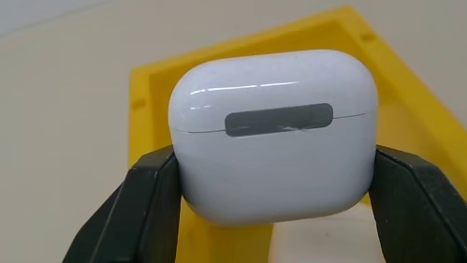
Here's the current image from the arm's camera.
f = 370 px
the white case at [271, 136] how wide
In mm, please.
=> approx. 47 millimetres
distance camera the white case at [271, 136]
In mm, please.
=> approx. 84 millimetres
